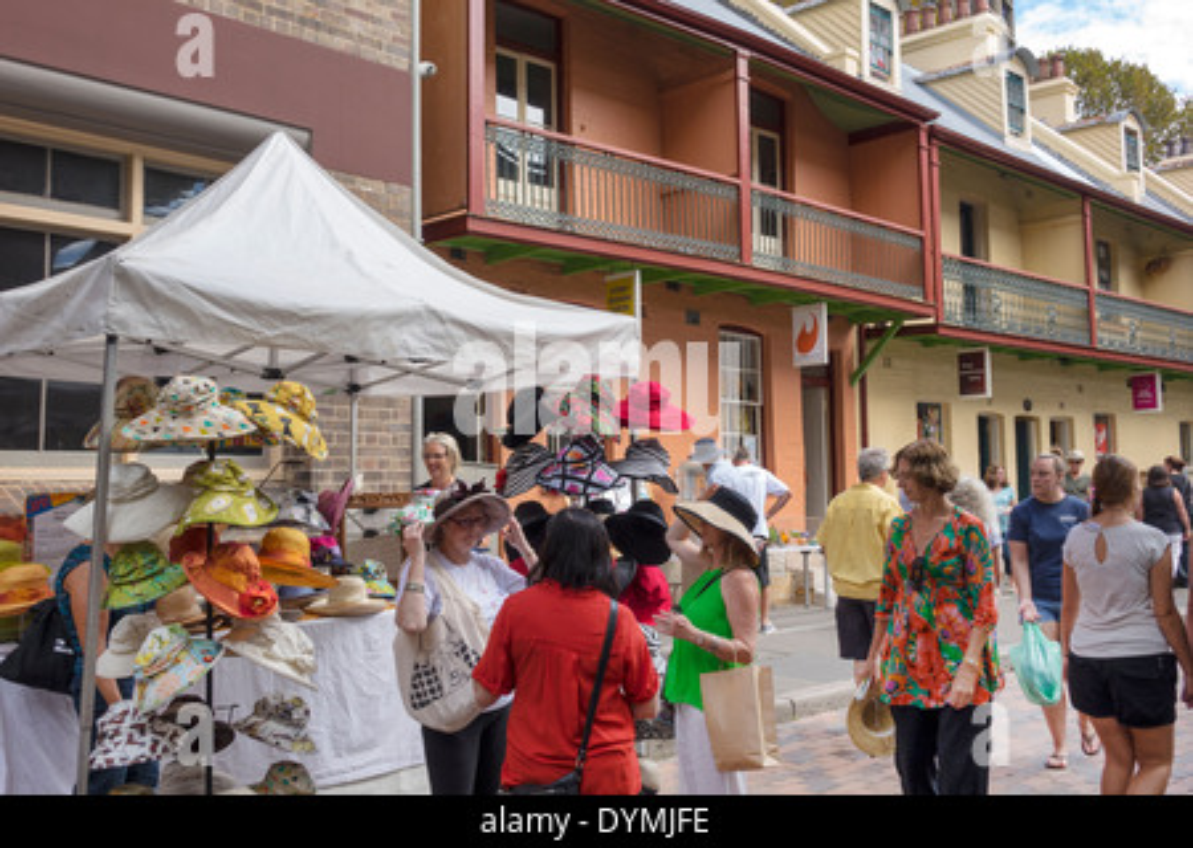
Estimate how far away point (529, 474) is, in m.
4.734
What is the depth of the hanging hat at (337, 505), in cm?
566.4
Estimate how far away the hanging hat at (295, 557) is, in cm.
452.7
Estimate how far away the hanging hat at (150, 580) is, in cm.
400.4
